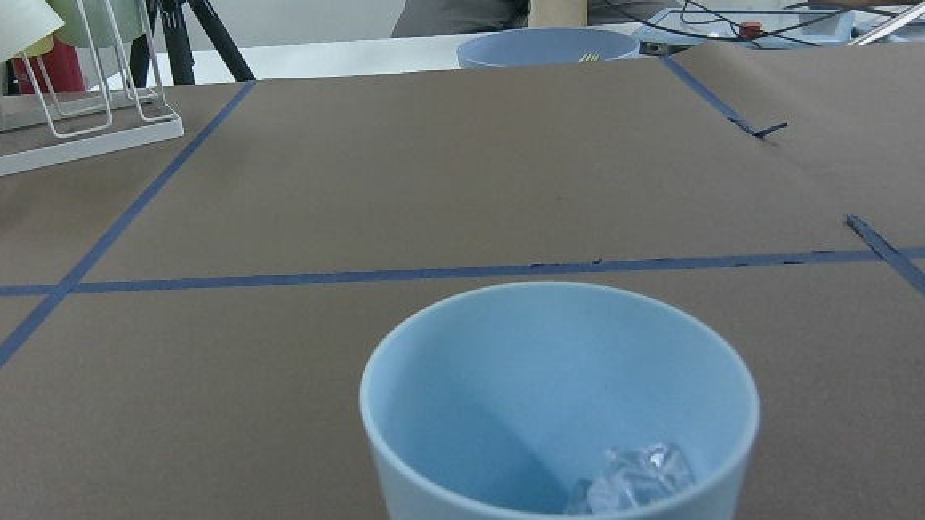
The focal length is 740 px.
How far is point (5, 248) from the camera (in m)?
0.427
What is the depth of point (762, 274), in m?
0.341
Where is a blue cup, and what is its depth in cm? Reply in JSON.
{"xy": [500, 394], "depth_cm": 18.2}
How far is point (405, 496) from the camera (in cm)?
14.3
